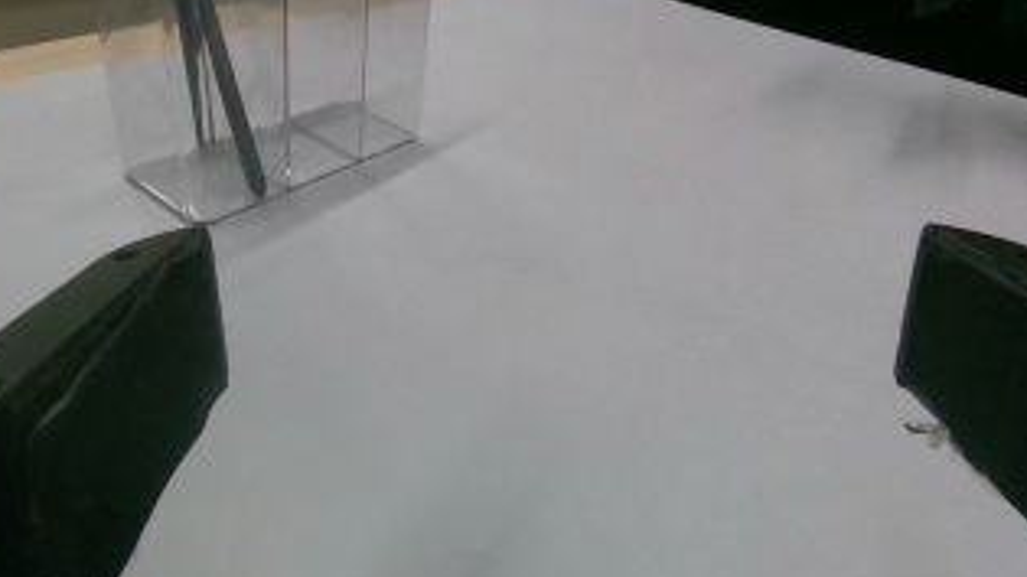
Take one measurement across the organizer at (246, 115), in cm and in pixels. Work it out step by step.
Actual size ≈ 13.0 cm
Opposite edges: (110, 73), (423, 55)
Size in the image = √((423 - 110)² + (73 - 55)²) = 314 px
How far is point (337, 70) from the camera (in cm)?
29.3
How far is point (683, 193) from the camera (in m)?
0.346
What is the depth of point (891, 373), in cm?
25.4
